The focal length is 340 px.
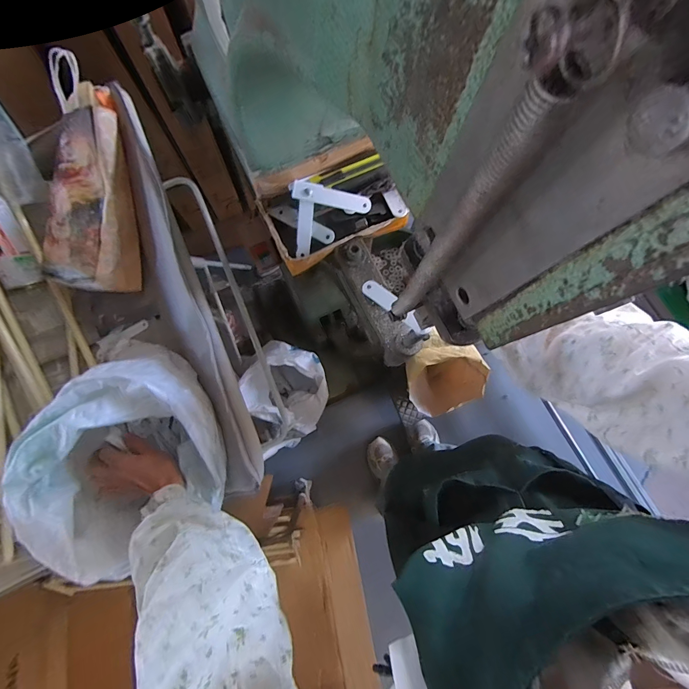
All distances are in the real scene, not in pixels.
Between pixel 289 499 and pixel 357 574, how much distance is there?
1.069 ft

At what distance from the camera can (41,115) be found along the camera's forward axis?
0.76 m

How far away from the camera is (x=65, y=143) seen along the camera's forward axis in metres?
0.58

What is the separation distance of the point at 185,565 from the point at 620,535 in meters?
0.40

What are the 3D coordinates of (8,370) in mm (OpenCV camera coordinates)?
(-611, 48, 622)

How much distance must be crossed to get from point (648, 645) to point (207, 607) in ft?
1.16

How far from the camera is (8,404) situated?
0.61 metres

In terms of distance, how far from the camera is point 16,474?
428 mm

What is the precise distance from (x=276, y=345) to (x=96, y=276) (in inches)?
21.96

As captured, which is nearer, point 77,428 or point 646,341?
point 646,341

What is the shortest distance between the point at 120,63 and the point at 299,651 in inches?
62.89

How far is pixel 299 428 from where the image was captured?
3.814 ft

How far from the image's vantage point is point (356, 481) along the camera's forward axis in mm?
1243

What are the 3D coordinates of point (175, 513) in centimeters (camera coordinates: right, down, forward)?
(-21.0, 21.0, 42.5)

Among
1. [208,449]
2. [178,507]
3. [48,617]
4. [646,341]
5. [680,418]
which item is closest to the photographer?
[680,418]

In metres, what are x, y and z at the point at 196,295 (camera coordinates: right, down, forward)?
(-0.223, -0.073, 0.514)

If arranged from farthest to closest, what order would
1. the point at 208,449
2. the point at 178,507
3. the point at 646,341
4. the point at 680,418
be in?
the point at 208,449
the point at 178,507
the point at 646,341
the point at 680,418

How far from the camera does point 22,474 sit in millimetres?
428

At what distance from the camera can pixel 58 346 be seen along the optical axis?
26.54 inches

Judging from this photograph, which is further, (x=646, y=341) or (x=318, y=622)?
(x=318, y=622)

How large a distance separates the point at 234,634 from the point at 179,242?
49.7cm

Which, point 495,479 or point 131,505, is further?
point 131,505

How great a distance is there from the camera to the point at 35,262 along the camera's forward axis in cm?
63.0
